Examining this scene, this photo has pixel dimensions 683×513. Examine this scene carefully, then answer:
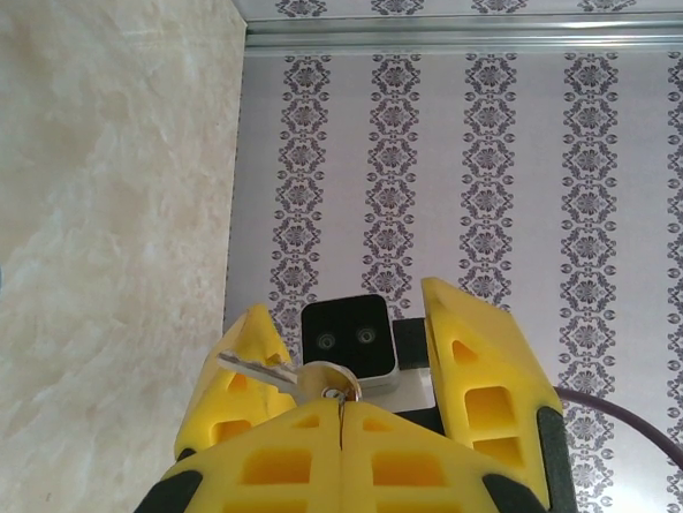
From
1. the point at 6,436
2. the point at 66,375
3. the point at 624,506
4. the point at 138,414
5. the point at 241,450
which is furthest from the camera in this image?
the point at 624,506

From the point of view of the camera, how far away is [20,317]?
0.860 ft

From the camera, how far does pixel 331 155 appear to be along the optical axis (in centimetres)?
66.6

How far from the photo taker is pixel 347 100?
67.0 cm

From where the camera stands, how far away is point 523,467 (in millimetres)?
105

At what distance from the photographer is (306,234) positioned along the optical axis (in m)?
0.659

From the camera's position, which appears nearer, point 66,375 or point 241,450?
point 241,450

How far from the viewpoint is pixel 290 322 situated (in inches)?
25.61

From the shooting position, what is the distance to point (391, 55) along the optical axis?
667 mm

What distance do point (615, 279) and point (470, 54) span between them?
372mm

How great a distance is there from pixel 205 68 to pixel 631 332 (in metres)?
0.625

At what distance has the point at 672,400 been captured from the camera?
586 millimetres

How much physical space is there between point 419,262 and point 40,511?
490 mm

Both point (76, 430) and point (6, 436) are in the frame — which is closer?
point (6, 436)

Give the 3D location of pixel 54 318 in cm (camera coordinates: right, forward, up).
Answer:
(-18.6, 28.9, -4.0)

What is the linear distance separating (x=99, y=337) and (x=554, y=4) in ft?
2.154

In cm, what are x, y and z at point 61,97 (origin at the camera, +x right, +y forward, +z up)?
(-18.0, 28.7, 10.2)
